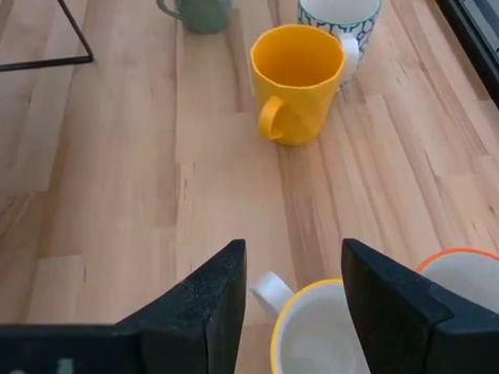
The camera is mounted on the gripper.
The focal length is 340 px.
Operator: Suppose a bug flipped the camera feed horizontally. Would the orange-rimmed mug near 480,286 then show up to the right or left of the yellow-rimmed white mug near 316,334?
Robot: left
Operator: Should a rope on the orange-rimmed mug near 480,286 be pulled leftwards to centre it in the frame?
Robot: yes
